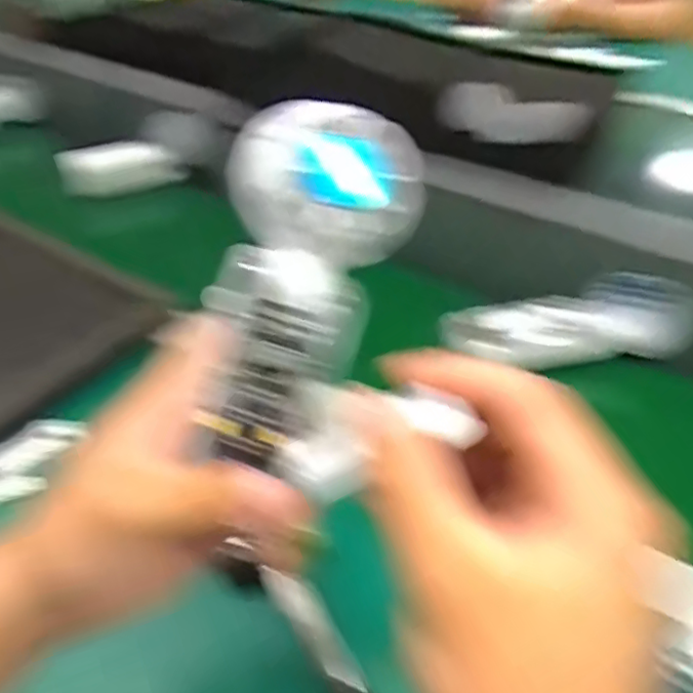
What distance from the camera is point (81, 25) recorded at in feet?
3.53

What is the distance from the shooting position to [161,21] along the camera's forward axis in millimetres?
1132

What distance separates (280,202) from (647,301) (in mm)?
362

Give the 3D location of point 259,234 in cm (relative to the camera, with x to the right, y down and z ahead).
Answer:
(-3.5, -4.6, 26.3)

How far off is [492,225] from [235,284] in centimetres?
41.3

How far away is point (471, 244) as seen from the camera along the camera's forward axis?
0.63 meters

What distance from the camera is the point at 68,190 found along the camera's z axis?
0.74 metres

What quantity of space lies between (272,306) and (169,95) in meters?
0.92

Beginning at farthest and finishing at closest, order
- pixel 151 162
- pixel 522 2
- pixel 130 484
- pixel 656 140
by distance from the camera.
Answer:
1. pixel 522 2
2. pixel 656 140
3. pixel 151 162
4. pixel 130 484

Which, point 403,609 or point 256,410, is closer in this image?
point 403,609

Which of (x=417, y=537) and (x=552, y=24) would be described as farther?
(x=552, y=24)

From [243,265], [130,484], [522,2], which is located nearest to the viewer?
[130,484]

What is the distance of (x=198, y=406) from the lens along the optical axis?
0.26 m

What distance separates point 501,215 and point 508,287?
0.09 meters

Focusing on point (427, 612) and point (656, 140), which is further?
point (656, 140)

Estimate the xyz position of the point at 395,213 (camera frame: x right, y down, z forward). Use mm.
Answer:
(19, -52, 252)

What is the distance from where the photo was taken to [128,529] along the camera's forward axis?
22.6 cm

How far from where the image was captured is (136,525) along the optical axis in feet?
0.74

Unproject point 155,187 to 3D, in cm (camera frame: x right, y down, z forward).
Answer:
(-22.1, -18.5, 74.5)

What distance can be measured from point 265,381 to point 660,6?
3.865 ft

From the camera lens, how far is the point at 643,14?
1092 millimetres

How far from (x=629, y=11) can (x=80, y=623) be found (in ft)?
4.01

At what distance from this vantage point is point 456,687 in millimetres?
160
